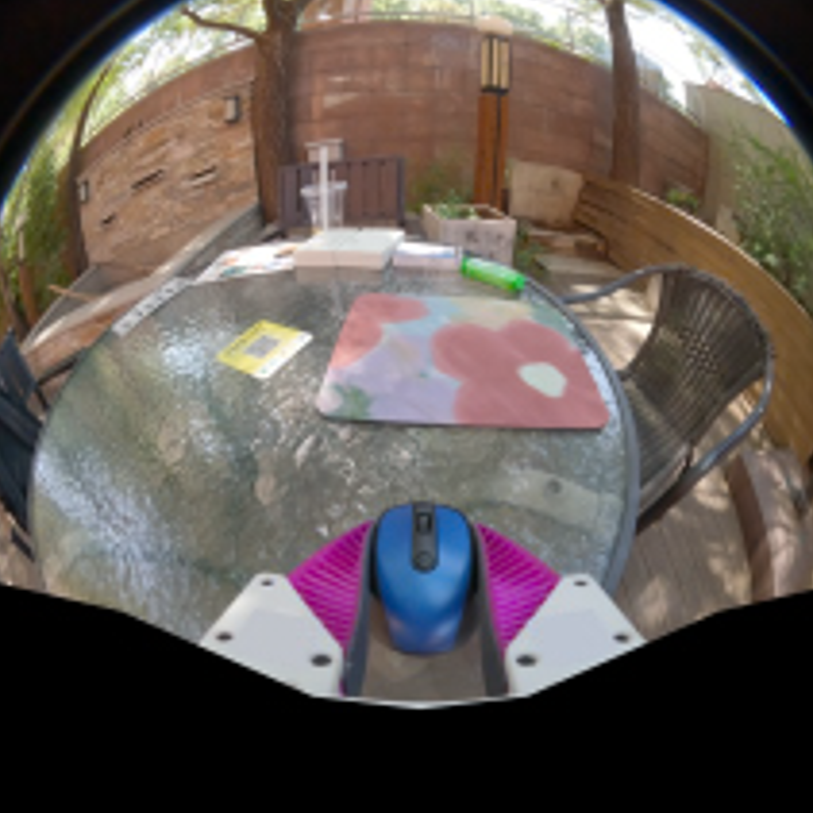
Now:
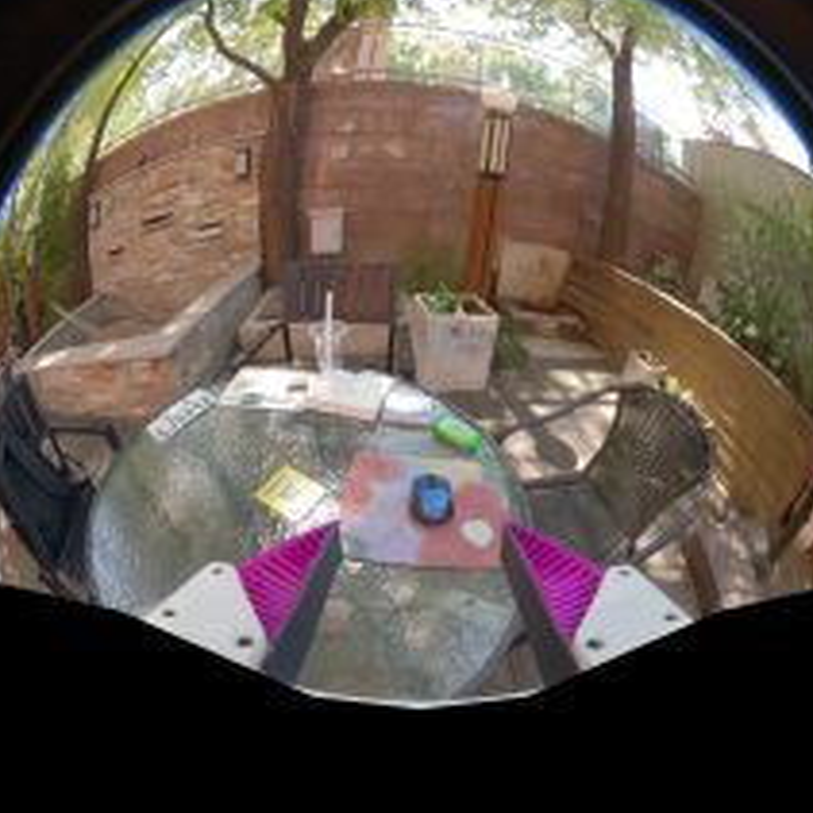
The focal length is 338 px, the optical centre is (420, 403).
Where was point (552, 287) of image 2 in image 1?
[567, 207]
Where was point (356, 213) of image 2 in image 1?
[355, 142]
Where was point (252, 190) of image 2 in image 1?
[244, 132]
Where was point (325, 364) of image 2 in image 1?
[321, 227]
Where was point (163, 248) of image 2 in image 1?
[157, 204]
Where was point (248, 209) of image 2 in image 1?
[241, 151]
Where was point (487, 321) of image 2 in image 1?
[504, 225]
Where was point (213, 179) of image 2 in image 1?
[203, 129]
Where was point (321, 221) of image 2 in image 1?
[319, 152]
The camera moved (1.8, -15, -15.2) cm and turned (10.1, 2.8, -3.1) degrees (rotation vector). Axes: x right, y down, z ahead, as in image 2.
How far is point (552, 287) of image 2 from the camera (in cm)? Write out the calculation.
Same point in image 1: (567, 207)
Lens distortion: too large to triangulate
Depth by eye ≈ 343.6 cm
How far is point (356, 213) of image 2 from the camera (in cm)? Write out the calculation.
Same point in image 1: (355, 142)
Lens distortion: too large to triangulate
Depth by eye ≈ 292.9 cm
